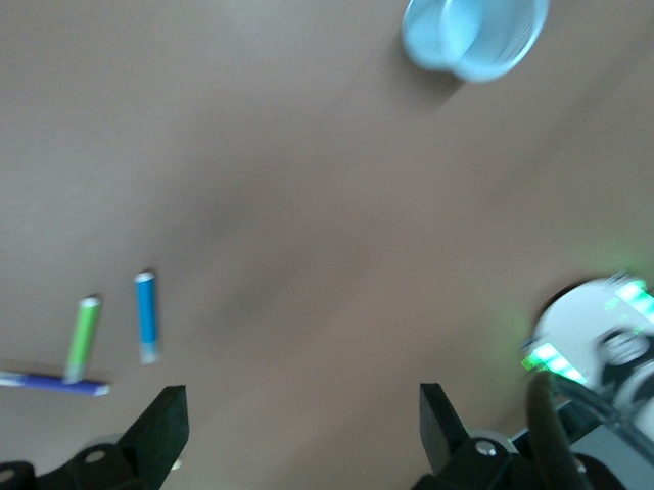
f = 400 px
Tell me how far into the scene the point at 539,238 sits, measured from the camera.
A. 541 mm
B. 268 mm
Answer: A
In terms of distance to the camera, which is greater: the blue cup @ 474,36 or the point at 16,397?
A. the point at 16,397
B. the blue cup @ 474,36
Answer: A
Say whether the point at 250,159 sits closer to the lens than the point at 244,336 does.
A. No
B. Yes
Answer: B
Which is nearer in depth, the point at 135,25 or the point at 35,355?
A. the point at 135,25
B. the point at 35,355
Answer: A
